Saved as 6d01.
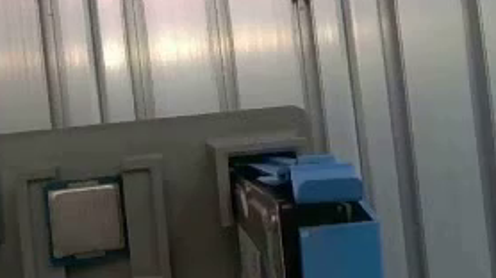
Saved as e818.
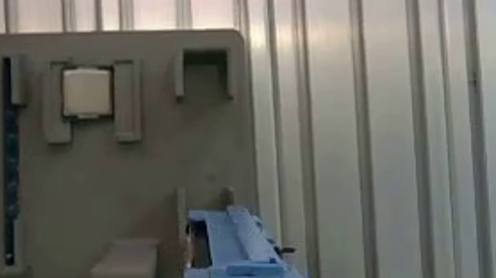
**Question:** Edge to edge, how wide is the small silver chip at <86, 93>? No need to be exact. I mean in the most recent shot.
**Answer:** I'd put it at 3cm.

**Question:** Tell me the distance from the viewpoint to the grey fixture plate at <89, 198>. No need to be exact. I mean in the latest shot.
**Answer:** 48cm.

